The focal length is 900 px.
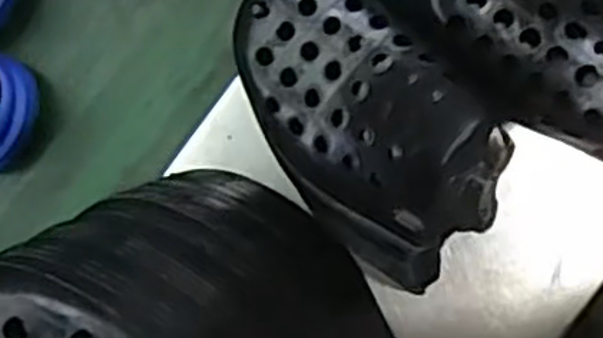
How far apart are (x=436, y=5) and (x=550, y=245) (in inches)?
8.22

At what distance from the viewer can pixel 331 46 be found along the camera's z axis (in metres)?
0.353

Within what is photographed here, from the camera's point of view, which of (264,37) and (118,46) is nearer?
(264,37)

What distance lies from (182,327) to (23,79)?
0.258 metres

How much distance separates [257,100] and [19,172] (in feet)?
0.803

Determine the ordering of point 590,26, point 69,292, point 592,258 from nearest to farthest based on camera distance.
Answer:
point 69,292 < point 590,26 < point 592,258

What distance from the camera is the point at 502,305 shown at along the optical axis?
1.693 feet

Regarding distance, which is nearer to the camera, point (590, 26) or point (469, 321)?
point (590, 26)

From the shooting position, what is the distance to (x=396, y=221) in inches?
14.13

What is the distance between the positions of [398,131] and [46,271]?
140 millimetres

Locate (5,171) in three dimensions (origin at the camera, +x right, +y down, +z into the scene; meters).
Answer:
(-0.185, 0.001, 0.554)

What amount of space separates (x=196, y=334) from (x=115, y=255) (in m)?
0.045

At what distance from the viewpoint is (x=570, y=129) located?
0.367m

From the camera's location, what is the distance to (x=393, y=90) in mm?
342

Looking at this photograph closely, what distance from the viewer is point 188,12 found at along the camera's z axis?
21.57 inches

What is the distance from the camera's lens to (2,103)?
520mm

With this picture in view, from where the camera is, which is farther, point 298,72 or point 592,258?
point 592,258

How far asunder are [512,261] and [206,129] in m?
0.191

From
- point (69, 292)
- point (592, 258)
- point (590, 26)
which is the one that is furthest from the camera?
point (592, 258)

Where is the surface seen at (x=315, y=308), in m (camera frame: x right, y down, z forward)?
(0.006, 0.063, 0.411)

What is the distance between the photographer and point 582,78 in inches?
13.90

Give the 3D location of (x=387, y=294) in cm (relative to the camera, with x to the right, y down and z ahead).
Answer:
(4.9, 7.1, 52.0)

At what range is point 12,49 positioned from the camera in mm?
562
